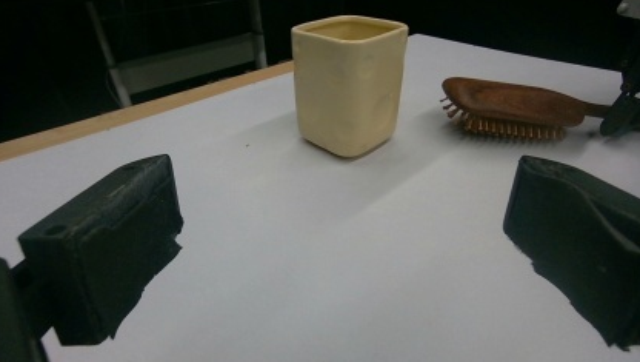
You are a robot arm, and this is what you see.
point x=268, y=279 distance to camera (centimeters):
21.4
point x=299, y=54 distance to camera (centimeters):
28.9
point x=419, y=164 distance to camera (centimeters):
31.7
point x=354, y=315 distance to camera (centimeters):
19.3
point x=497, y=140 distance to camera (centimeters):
34.6
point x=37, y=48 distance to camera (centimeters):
127.0
